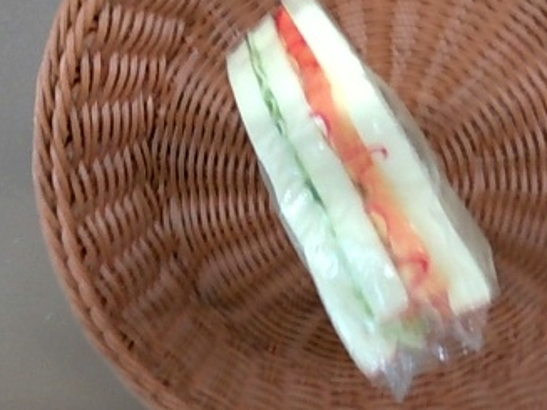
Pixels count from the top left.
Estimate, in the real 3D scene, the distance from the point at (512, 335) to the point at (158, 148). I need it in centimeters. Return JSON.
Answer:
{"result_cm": 19.5}
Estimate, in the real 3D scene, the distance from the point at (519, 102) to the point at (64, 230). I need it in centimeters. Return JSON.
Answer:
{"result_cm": 20.3}
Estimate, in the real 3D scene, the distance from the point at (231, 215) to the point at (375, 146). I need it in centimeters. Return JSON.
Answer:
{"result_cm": 10.8}
